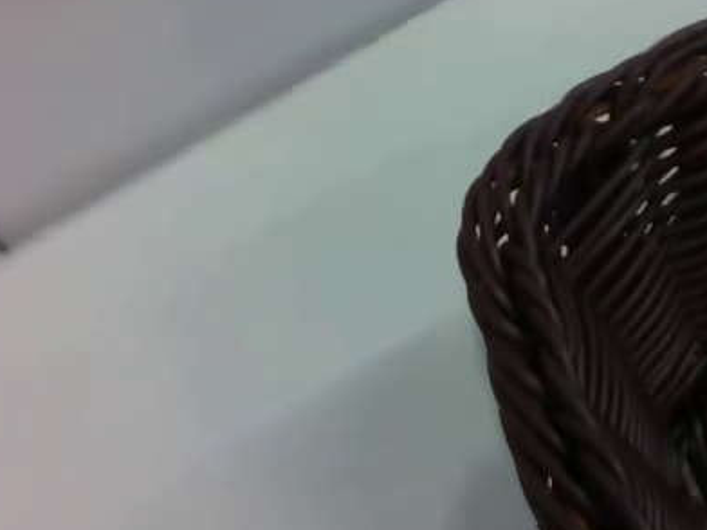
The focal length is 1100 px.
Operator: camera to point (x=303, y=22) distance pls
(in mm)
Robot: Approximately 424 mm
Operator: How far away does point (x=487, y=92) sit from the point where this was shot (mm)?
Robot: Approximately 411 mm
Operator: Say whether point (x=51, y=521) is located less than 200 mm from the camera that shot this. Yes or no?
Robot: No
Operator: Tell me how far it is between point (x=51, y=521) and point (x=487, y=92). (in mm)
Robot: Approximately 216 mm
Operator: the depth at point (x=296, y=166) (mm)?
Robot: Approximately 429 mm
